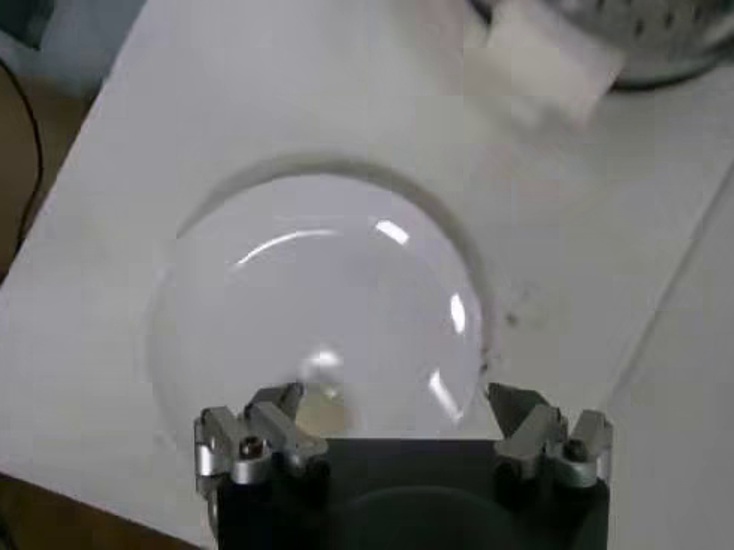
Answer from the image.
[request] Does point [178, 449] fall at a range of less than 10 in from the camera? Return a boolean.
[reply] false
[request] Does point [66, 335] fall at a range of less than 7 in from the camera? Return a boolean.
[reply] false
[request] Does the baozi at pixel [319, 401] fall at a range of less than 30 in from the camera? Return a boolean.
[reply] true
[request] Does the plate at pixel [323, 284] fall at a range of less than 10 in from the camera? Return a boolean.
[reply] false
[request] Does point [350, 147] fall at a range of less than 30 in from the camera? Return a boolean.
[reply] true
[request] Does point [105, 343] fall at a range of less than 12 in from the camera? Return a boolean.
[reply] false
